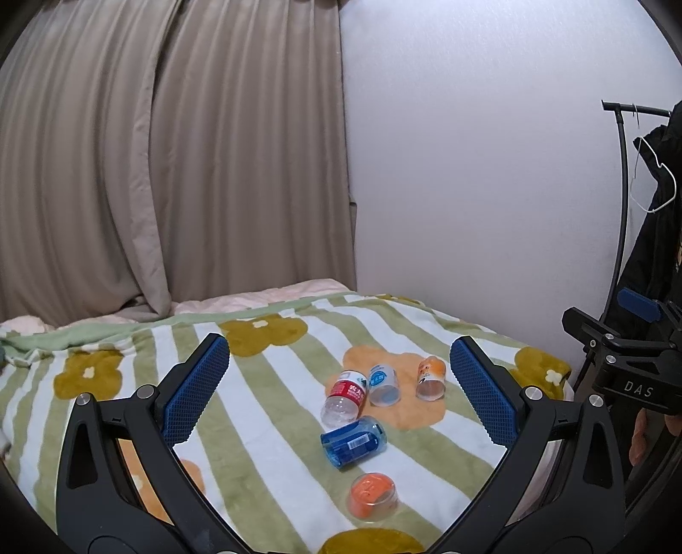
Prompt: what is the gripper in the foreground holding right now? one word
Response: nothing

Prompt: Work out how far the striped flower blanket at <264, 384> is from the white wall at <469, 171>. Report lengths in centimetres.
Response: The striped flower blanket at <264, 384> and the white wall at <469, 171> are 87.2 centimeters apart.

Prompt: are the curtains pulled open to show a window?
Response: no, they're closed

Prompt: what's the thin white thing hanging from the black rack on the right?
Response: a clothes hanger

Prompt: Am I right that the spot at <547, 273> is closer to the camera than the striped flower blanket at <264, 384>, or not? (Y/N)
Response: N.

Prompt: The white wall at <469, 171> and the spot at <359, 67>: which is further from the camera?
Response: Between the white wall at <469, 171> and the spot at <359, 67>, the greater distance from the camera belongs to the spot at <359, 67>.

